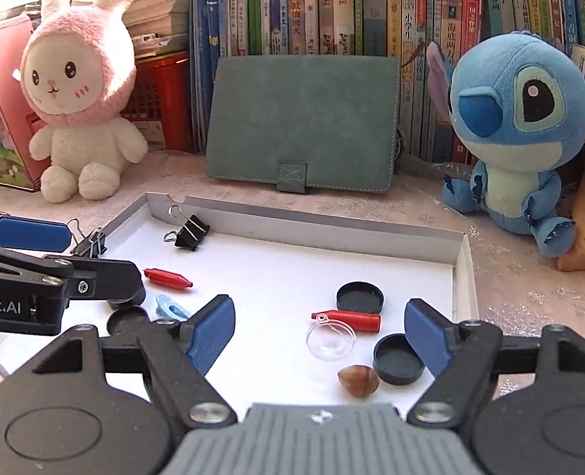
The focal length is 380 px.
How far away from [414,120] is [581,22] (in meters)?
0.261

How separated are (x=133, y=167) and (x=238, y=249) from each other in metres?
0.253

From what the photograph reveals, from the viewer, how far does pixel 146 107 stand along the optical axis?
1.614 ft

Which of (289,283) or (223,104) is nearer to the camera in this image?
(289,283)

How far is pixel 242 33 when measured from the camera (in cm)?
42.5

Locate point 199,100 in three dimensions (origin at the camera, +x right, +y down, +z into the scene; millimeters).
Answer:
(-128, -182, 486)

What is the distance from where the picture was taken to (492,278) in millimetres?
286

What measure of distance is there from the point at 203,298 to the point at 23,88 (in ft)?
1.196

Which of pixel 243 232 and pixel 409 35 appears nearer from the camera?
pixel 243 232

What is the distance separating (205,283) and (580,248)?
12.36 inches

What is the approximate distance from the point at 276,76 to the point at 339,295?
26.2cm

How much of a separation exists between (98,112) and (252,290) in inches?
11.41

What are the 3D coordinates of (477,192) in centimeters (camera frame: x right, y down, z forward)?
(17.6, -4.1, 33.6)

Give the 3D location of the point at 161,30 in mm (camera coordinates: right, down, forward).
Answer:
(-169, -253, 412)

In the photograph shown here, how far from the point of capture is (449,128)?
0.428 metres

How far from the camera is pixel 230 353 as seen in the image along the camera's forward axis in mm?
243

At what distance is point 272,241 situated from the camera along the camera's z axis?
1.111ft

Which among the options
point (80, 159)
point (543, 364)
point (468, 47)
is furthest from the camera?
point (80, 159)

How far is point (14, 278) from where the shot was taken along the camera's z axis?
10.9 centimetres

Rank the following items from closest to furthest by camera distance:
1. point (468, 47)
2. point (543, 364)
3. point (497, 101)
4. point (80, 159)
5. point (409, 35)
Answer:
point (543, 364)
point (497, 101)
point (468, 47)
point (409, 35)
point (80, 159)

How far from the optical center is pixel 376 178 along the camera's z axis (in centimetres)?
38.8

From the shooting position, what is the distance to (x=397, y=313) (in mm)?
261

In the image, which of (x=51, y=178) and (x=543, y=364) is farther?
(x=51, y=178)
